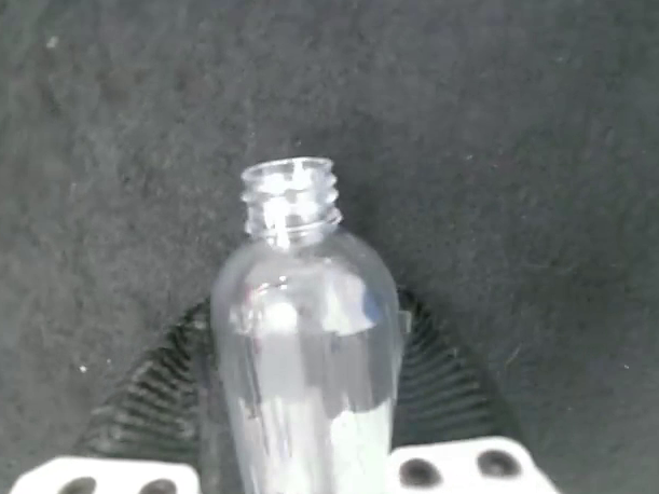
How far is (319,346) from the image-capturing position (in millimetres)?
110

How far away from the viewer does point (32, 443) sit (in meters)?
0.149

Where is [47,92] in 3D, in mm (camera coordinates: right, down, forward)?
(-65, -36, 113)

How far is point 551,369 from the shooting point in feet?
0.486

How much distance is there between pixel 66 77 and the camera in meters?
0.112

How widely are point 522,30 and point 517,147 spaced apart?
0.027 m

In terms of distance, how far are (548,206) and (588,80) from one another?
0.104 feet

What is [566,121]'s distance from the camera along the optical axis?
0.122m

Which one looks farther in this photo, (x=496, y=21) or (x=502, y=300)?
(x=502, y=300)

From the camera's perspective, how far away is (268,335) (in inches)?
4.33

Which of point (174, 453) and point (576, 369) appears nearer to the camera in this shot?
point (174, 453)

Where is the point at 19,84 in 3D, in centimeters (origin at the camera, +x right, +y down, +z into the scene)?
(-7.1, -3.7, 11.2)

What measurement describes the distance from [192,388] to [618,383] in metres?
0.127

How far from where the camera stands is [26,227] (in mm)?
124

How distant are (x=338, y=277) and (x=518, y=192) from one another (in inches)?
2.12

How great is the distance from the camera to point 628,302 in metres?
0.141

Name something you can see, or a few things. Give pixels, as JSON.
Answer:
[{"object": "uncapped clear bottle", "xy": [299, 369]}]

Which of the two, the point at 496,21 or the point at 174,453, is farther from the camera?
the point at 496,21
